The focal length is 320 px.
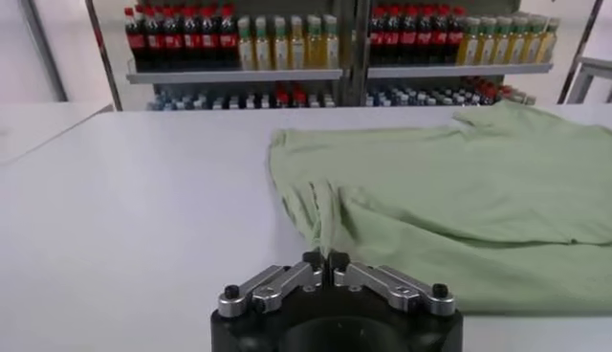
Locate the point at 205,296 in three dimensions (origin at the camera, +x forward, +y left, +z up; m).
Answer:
(0.219, 0.070, -0.080)

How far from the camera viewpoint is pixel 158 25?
1233mm

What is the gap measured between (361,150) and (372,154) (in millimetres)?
16

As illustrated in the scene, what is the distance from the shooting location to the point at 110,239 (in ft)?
0.882

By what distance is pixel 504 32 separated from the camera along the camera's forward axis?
136.5 cm

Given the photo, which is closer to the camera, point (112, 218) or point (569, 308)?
point (569, 308)

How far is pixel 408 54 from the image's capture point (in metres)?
1.384

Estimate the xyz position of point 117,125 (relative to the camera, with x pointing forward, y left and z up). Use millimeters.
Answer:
(514, 310, 91)

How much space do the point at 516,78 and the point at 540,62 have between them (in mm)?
290

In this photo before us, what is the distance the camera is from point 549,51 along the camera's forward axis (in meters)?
1.418

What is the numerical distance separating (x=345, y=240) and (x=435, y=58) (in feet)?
4.591

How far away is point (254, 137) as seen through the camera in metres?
0.474

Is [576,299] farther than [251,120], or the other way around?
[251,120]

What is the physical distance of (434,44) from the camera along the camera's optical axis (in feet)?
4.495

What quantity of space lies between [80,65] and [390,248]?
7.619ft

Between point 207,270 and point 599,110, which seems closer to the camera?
point 207,270

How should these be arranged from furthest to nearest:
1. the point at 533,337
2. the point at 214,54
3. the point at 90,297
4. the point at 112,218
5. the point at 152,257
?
the point at 214,54 → the point at 112,218 → the point at 152,257 → the point at 90,297 → the point at 533,337

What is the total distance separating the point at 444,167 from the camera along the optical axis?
0.367m

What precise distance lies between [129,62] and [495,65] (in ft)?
5.220

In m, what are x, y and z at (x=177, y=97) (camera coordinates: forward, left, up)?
(1.497, 0.614, 0.400)

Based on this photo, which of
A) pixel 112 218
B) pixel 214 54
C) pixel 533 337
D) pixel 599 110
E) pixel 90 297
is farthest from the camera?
pixel 214 54

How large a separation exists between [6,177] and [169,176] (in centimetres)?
18.7

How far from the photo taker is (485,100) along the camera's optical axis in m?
1.486
